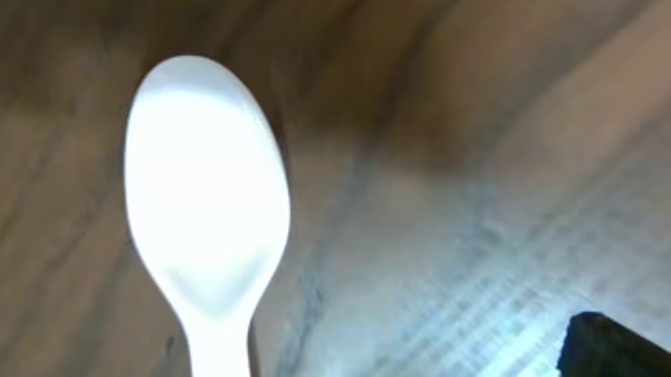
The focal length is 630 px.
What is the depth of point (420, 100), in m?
0.125
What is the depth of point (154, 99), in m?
0.125
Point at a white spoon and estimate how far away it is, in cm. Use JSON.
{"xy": [204, 166], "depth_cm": 12.7}
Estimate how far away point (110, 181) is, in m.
0.137
